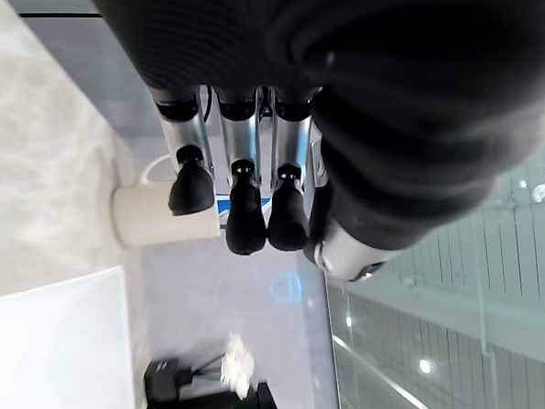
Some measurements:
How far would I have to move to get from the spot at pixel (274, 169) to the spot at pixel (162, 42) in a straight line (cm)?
9.1
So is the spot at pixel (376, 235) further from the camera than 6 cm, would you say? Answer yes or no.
yes
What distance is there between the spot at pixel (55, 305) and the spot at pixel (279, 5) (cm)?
37.4
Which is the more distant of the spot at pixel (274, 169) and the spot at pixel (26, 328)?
spot at pixel (26, 328)
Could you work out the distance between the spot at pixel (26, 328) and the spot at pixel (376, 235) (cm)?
35.5
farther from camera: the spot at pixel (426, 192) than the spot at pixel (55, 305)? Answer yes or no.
no
